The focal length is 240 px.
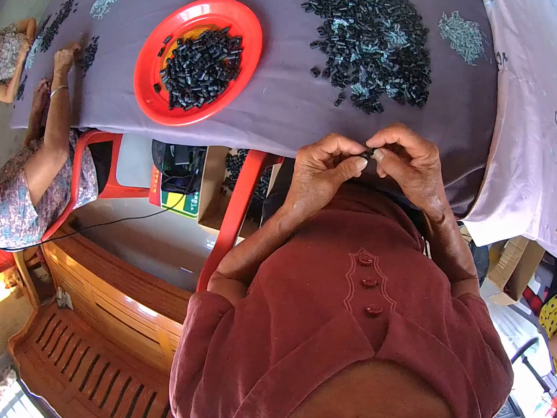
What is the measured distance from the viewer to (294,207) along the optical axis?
0.27 meters

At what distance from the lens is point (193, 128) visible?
37.8 cm

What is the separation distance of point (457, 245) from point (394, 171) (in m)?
0.16

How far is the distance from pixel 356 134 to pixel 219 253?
0.32 metres

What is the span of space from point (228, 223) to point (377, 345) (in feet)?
1.11

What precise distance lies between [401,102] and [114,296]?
1.15 meters

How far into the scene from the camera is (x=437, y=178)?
0.22 m

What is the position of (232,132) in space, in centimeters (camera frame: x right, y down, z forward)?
(-7.7, -12.5, 37.0)

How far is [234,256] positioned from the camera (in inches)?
13.53

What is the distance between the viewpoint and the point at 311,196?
0.26 meters

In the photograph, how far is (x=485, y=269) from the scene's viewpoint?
0.63 meters

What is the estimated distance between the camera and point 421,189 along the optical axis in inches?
8.85

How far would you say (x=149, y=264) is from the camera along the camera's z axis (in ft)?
3.65

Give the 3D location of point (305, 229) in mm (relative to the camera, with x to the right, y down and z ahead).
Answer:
(34, 26, 290)

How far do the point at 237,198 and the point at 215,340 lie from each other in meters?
0.27

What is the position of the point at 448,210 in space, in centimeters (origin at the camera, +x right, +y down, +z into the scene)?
(21.2, 0.2, 24.0)

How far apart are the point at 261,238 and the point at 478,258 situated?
0.84 meters

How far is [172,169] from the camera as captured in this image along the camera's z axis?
0.84 metres
